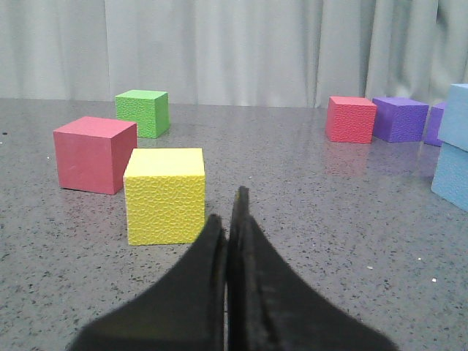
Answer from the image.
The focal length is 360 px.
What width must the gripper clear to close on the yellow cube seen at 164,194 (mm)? ~59 millimetres.
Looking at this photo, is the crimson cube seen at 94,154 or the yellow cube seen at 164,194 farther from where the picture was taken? The crimson cube.
